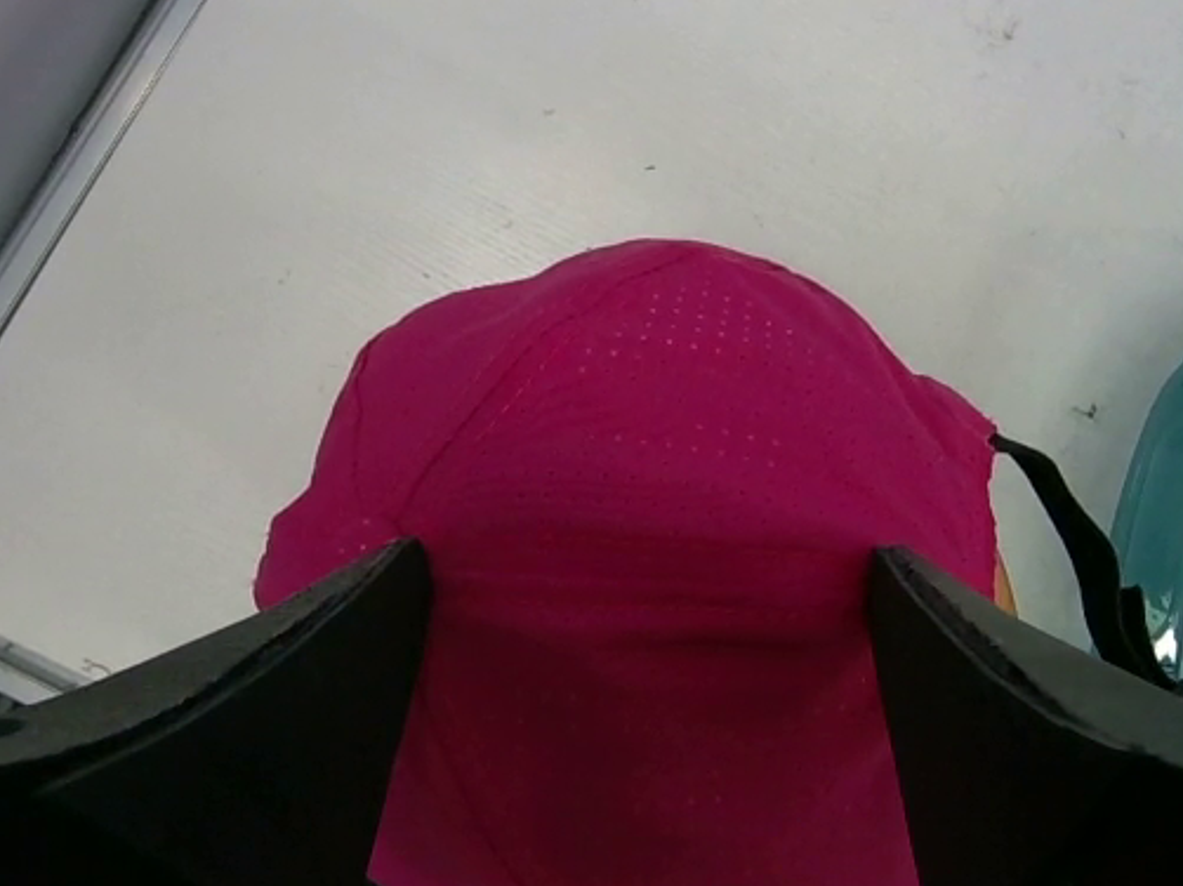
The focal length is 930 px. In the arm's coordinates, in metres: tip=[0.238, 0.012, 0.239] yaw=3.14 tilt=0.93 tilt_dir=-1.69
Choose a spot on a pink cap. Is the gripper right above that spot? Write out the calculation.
Pink cap: pixel (649, 451)
Where the gripper would land: (652, 557)
Error right in the picture: about -0.001 m
Error up in the picture: about 0.017 m
Picture right, in the arm's axes = (cos(yaw), sin(yaw)) = (cos(3.14), sin(3.14)) = (-1.000, 0.002)
Picture up, in the arm's axes = (-sin(yaw), cos(yaw)) = (-0.002, -1.000)
Move = error right * picture right + error up * picture up = -0.001 * (-1.000, 0.002) + 0.017 * (-0.002, -1.000) = (0.001, -0.017) m
Target = tip + move = (0.238, 0.012) + (0.001, -0.017) = (0.239, -0.005) m
Distance to move = sqrt(0.001^2 + (-0.017)^2) = 0.017 m
Lined up (within 0.02 m)? 0.017 < 0.02, so yes
